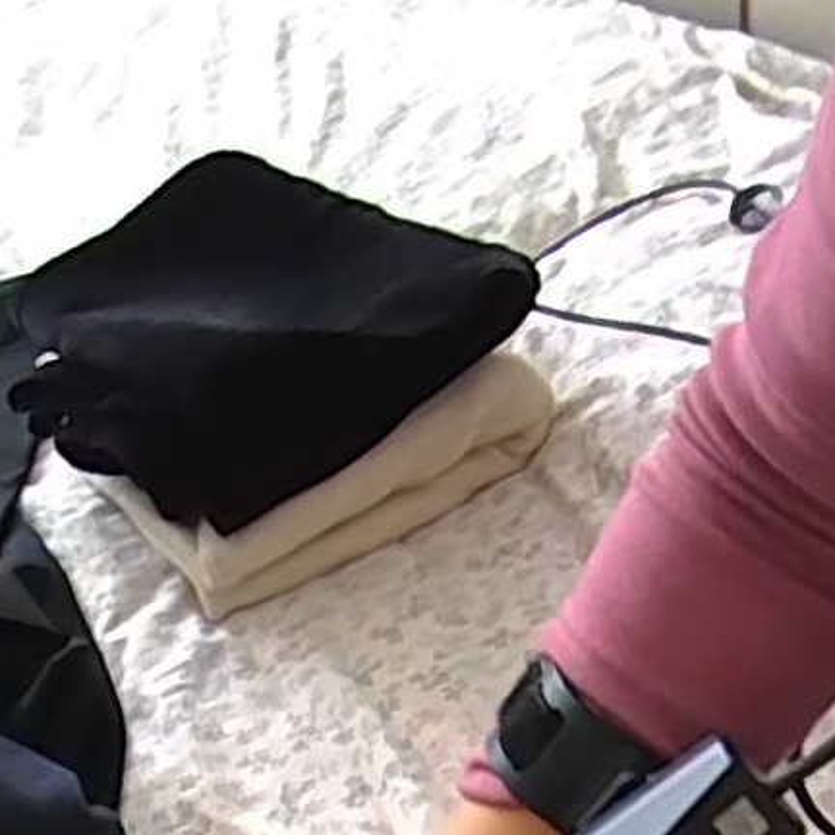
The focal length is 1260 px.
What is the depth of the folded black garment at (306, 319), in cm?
71.0
